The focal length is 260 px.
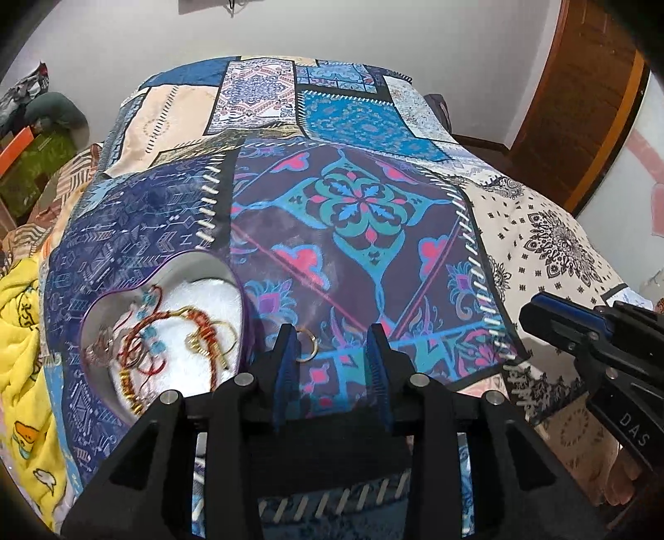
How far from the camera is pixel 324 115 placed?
0.432 metres

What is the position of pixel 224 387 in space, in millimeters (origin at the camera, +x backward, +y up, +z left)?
(-71, -39, 35)

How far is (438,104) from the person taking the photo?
3.768ft

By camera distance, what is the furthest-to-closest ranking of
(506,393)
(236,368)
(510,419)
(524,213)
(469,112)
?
(469,112)
(524,213)
(506,393)
(236,368)
(510,419)

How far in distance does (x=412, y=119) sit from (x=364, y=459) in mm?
599

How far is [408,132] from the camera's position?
444mm

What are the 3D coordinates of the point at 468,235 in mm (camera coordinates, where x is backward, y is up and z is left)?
(-188, 27, -111)

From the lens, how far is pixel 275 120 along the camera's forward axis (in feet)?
1.236

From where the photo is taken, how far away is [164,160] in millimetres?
291

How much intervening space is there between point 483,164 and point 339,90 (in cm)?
34.4

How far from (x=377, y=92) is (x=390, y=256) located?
0.528 m

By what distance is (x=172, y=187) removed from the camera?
0.539ft

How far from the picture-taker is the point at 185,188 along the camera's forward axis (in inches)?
6.53

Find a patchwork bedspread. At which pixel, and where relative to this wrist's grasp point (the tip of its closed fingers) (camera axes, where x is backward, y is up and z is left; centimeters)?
[352,207], offset (-4.1, 7.6, -1.4)

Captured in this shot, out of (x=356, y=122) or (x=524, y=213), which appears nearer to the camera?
(x=524, y=213)

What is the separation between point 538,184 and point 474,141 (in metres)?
0.597

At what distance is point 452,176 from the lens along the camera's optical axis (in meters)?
0.258

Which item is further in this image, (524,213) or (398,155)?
(398,155)

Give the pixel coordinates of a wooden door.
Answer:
[581, 104]
